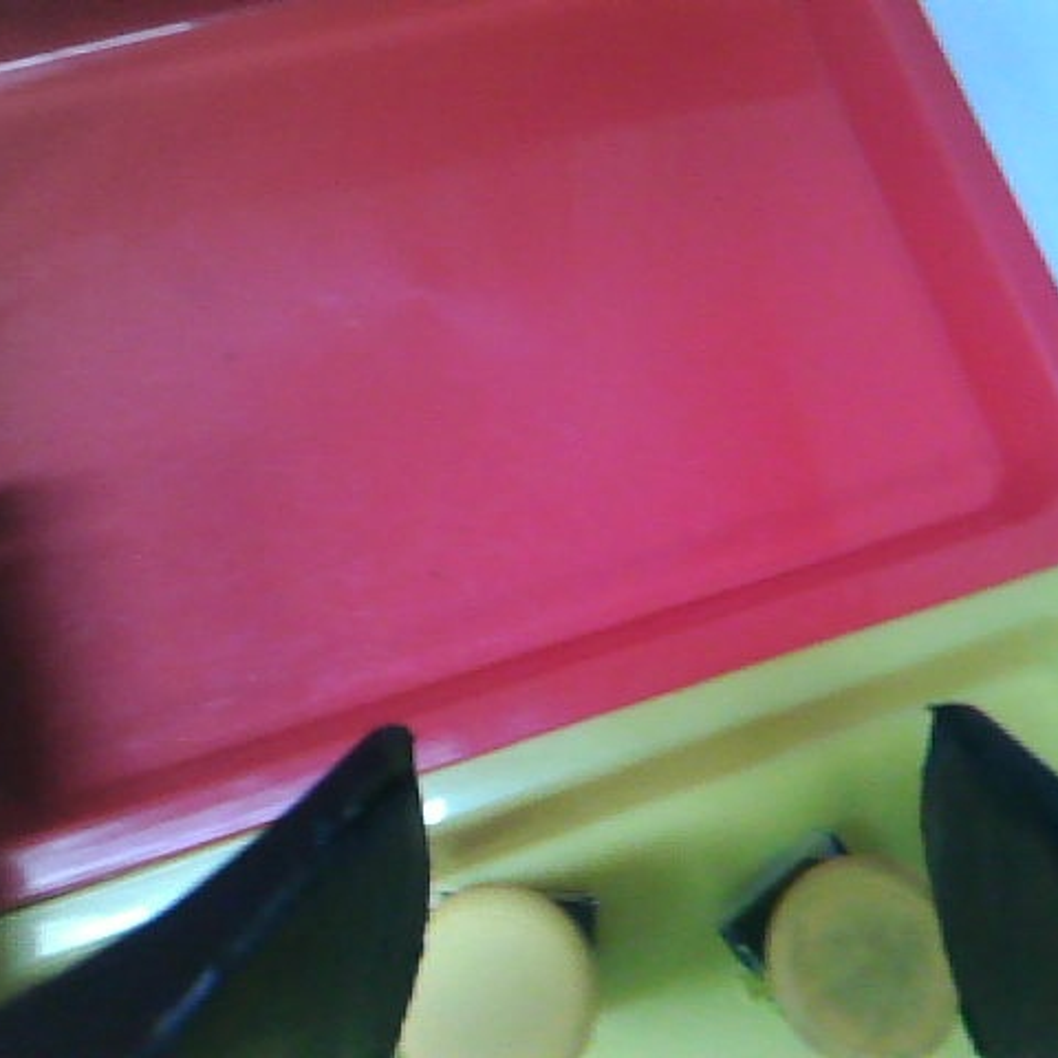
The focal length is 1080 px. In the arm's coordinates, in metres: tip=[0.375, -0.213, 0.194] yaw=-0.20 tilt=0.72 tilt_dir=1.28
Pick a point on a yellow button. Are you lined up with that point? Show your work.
Yellow button: pixel (858, 970)
Going straight down, the gripper lands at: (640, 864)
Gap right in the image ≈ 0.039 m
Gap up in the image ≈ -0.022 m
Image right, in the arm's axes = (cos(yaw), sin(yaw)) = (cos(-0.20), sin(-0.20)) = (0.980, -0.199)
Image up, in the arm's axes = (-sin(yaw), cos(yaw)) = (0.199, 0.980)
Move = gap right × image right + gap up × image up = 0.039 × (0.980, -0.199) + (-0.022) × (0.199, 0.980) = (0.034, -0.029) m
New position = tip + move = (0.375, -0.213) + (0.034, -0.029) = (0.409, -0.242) m
Distance to move = √(0.034² + (-0.029)²) = 0.045 m
Lined up (within 0.02 m)? 0.045 ≥ 0.02, so no
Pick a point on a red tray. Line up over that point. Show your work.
Red tray: pixel (490, 373)
Going straight down, the gripper lands at: (640, 864)
Gap right in the image ≈ -0.042 m
Gap up in the image ≈ 0.136 m
Image right, in the arm's axes = (cos(yaw), sin(yaw)) = (cos(-0.20), sin(-0.20)) = (0.980, -0.199)
Image up, in the arm's axes = (-sin(yaw), cos(yaw)) = (0.199, 0.980)
Move = gap right × image right + gap up × image up = -0.042 × (0.980, -0.199) + 0.136 × (0.199, 0.980) = (-0.014, 0.142) m
New position = tip + move = (0.375, -0.213) + (-0.014, 0.142) = (0.361, -0.071) m
Distance to move = √((-0.014)² + 0.142²) = 0.143 m
Lined up already (within 0.02 m)? 0.143 ≥ 0.02, so no
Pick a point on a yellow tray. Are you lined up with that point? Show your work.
Yellow tray: pixel (653, 805)
Going straight down, the gripper lands at: (640, 864)
Gap right in the image ≈ 0.004 m
Gap up in the image ≈ 0.015 m
Image right, in the arm's axes = (cos(yaw), sin(yaw)) = (cos(-0.20), sin(-0.20)) = (0.980, -0.199)
Image up, in the arm's axes = (-sin(yaw), cos(yaw)) = (0.199, 0.980)
Move = gap right × image right + gap up × image up = 0.004 × (0.980, -0.199) + 0.015 × (0.199, 0.980) = (0.007, 0.014) m
New position = tip + move = (0.375, -0.213) + (0.007, 0.014) = (0.382, -0.199) m
Distance to move = √(0.007² + 0.014²) = 0.016 m
Lined up (within 0.02 m)? 0.016 < 0.02, so yes
